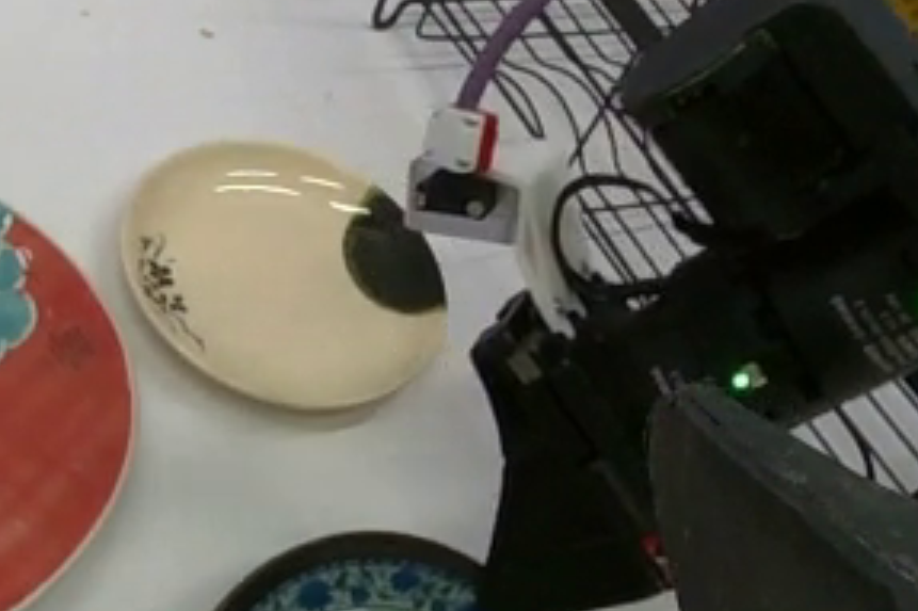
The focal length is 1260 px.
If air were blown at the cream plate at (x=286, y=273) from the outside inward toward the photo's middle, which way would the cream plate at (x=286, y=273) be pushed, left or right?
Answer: right
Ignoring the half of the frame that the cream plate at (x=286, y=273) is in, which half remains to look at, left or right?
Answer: right
